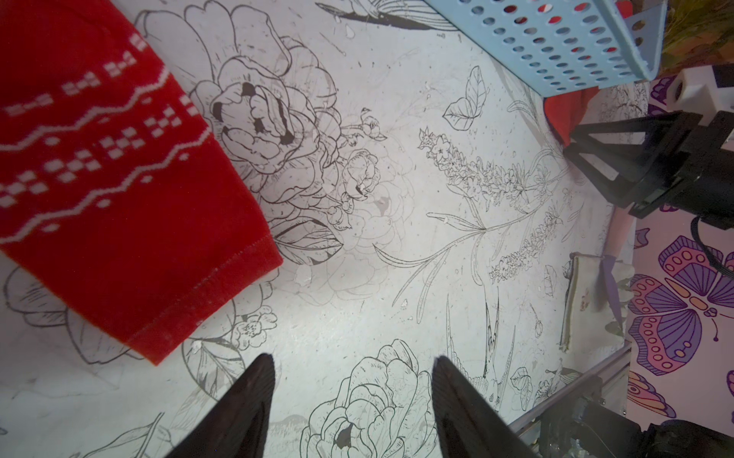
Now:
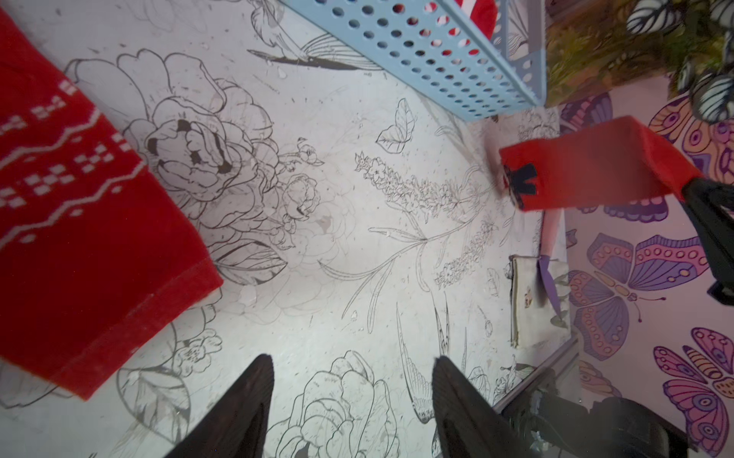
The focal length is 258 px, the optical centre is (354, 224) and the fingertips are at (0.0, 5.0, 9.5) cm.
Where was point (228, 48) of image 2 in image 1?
[296, 2]
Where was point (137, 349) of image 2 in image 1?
[201, 322]
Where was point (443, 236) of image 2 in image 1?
[503, 227]
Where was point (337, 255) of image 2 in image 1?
[392, 240]
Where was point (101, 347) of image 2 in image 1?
[169, 317]
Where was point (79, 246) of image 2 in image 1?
[149, 214]
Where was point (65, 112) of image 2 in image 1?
[135, 69]
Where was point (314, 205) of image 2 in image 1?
[373, 184]
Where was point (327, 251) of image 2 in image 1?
[382, 235]
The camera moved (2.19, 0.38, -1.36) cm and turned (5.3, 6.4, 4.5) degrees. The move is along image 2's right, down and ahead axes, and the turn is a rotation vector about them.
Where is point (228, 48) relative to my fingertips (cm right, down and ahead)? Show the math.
Same point in image 1: (296, 2)
Lens distortion: small
Corrected for the turn = (296, 2) rotated by (-5.3, -6.4, -4.5) degrees = (254, 40)
Parallax in x = 254 - 228 = 26 px
Pixels from centre = 254 - 354 = -100 px
Depth = (focal length × move right - pixels from centre × move ahead) / parallax = (258 × 2.19 - (-100) × (-1.36)) / 26 = (565.02 - 136) / 26 = 429.02 / 26 = 16.5 cm
Right of the camera ≈ -8.1 cm
Down from the camera ≈ -10.6 cm
Offset = (right, down, depth) - fingertips = (-8.1, -10.6, 16.5) - (0.0, 5.0, 9.5) = (-8.1, -15.6, 7.0) cm
If I closed now, would that point be between the fingertips? no
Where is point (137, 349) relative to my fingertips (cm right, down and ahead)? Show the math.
Same point in image 1: (201, 322)
Lens distortion: small
Corrected for the turn = (201, 322) rotated by (-5.3, -6.4, -4.5) degrees = (161, 374)
Parallax in y = 374 - 349 = 25 px
Pixels from centre = 374 - 224 = 150 px
Depth = (focal length × move down - pixels from centre × move ahead) / parallax = (258 × 0.38 - 150 × (-1.36)) / 25 = (98.04 - (-204)) / 25 = 302.04 / 25 = 12.1 cm
Right of the camera ≈ -10.2 cm
Down from the camera ≈ 5.6 cm
Offset = (right, down, depth) - fingertips = (-10.2, 5.6, 12.1) - (0.0, 5.0, 9.5) = (-10.2, 0.6, 2.6) cm
If I closed now, would that point be between the fingertips? no
